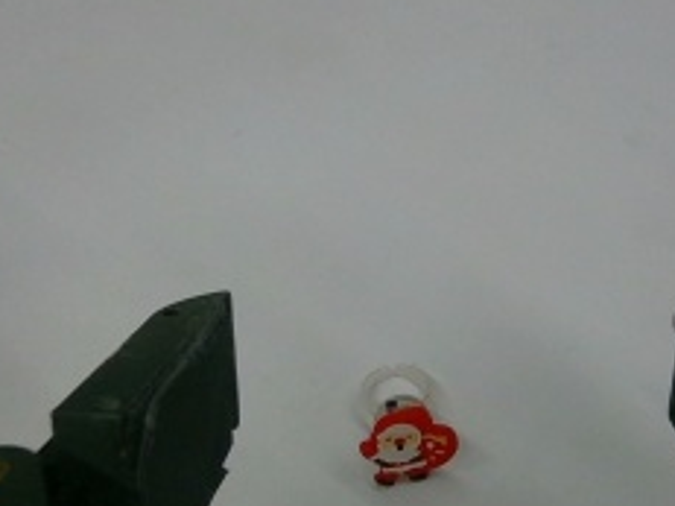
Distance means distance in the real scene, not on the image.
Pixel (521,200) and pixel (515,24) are 106 millimeters apart.
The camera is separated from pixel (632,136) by 235 millimeters.
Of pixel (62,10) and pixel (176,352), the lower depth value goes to pixel (176,352).
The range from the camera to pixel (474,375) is 183 millimeters.
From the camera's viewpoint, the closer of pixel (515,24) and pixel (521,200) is pixel (521,200).
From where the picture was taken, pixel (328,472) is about 170 millimeters away.
